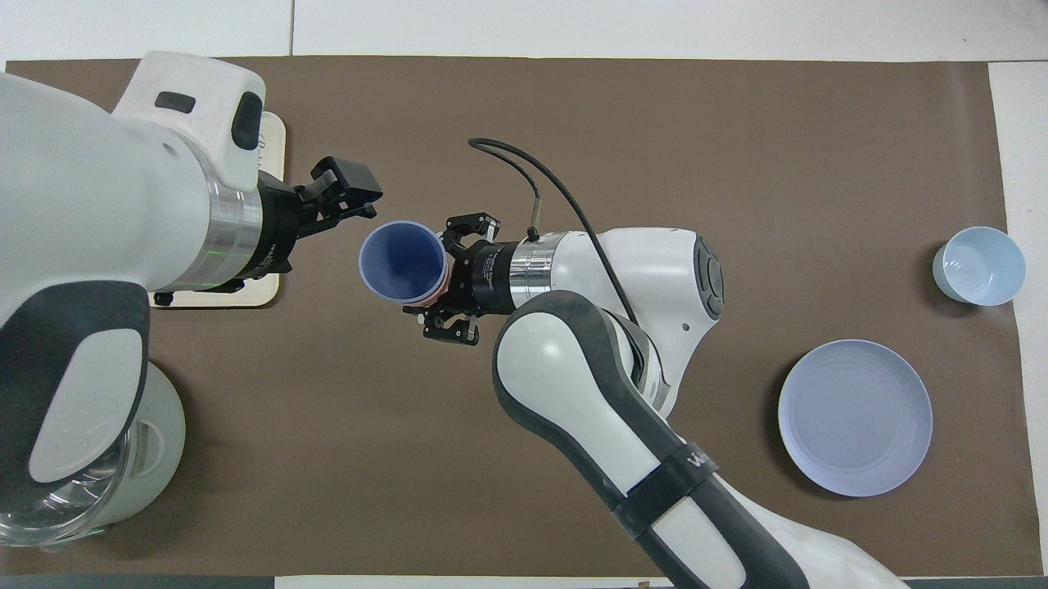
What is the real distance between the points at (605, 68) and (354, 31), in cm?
41.1
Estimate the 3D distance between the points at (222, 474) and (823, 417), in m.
0.886
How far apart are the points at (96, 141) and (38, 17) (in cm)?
102.5
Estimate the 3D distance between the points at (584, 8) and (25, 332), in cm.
90.8
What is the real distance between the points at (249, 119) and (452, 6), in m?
0.719
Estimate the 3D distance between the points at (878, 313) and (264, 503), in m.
0.955
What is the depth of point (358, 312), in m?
0.853
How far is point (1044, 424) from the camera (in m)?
0.836
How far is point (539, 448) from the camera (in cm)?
83.3
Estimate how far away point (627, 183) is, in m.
0.882
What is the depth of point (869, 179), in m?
0.880
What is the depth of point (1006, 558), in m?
0.812
